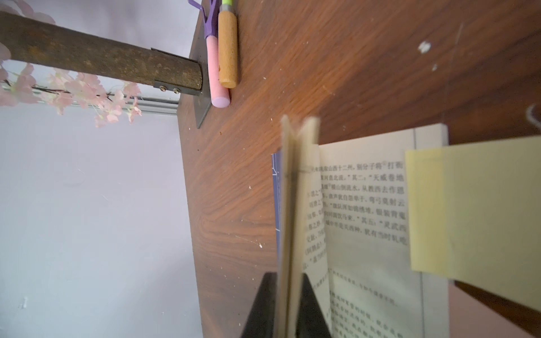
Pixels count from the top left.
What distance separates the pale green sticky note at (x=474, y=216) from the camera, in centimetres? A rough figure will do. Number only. 8
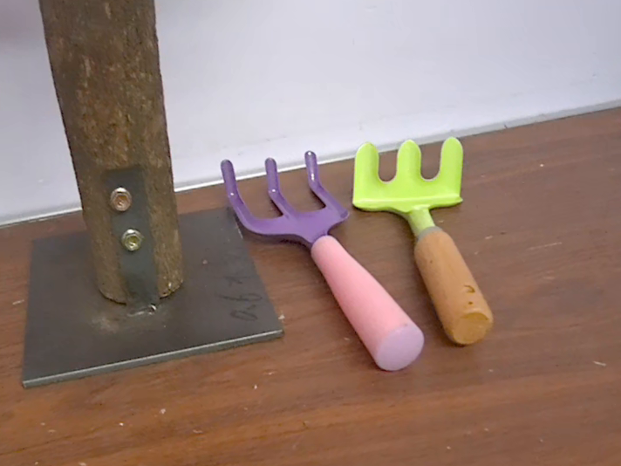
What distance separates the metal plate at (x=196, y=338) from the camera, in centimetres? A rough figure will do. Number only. 31
